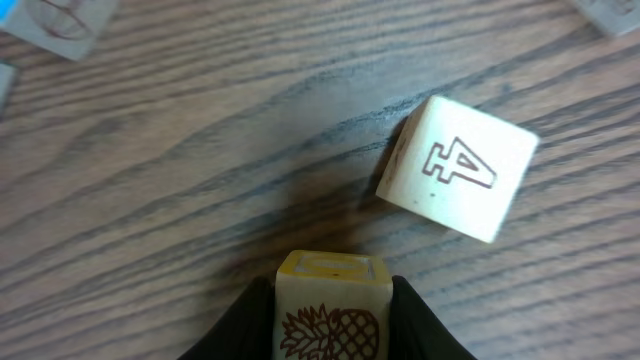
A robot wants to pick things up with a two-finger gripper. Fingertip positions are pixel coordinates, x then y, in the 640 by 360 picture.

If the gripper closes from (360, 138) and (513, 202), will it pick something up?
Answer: Yes

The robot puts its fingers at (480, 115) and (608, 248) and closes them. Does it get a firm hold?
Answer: No

